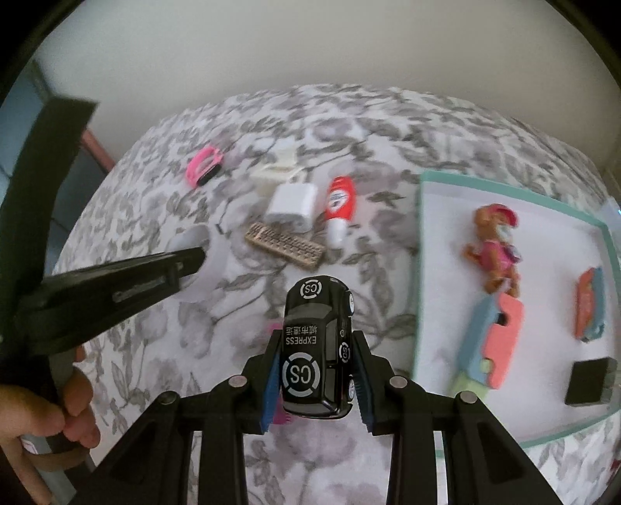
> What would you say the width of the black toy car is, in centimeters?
3.0 centimetres.
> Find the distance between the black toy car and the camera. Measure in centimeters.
9.4 centimetres.
